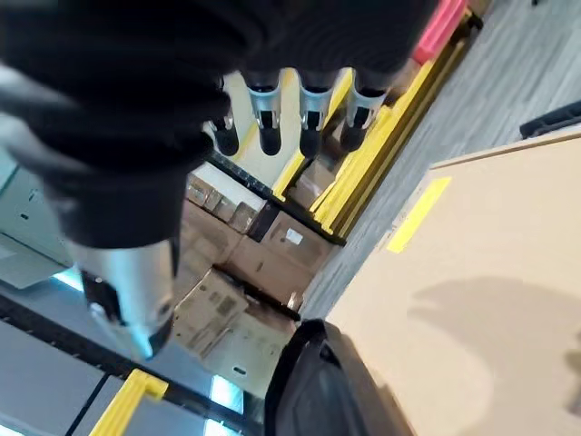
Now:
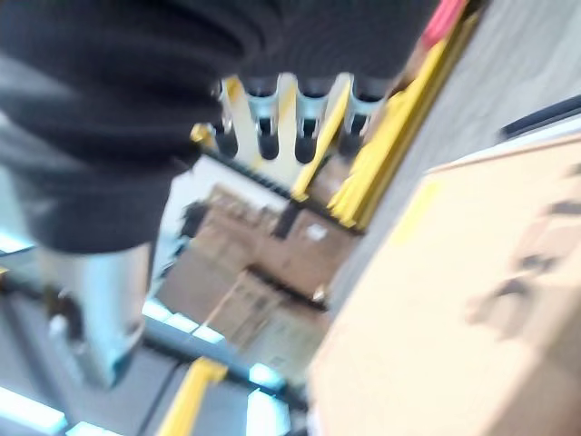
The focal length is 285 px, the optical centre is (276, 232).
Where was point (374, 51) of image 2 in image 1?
on the gripper
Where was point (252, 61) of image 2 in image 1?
on the gripper
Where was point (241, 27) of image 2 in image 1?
on the gripper
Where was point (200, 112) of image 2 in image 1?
on the gripper
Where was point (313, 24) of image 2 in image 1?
on the gripper
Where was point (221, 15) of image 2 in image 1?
on the gripper
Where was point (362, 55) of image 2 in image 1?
on the gripper
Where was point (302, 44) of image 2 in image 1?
on the gripper
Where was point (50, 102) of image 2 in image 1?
on the gripper
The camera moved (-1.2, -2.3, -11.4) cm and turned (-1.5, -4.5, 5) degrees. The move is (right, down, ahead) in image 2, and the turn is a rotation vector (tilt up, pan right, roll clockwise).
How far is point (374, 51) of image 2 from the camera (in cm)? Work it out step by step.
Match in image 1: it moves with the camera, so can't triangulate
Depth by eye ≈ 7.1 cm
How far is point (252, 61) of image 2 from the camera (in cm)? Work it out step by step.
Match in image 1: it moves with the camera, so can't triangulate
Depth by eye ≈ 7.7 cm
